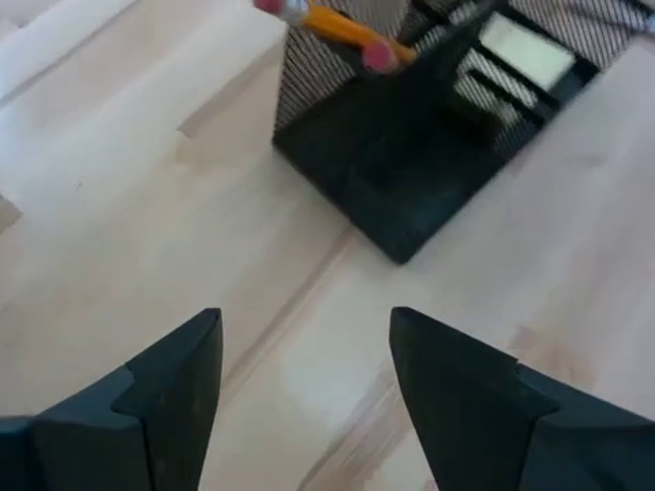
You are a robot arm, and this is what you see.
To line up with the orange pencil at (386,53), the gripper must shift right.
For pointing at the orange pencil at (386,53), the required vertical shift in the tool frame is up.
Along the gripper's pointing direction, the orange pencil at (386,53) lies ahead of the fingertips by 112 millimeters.
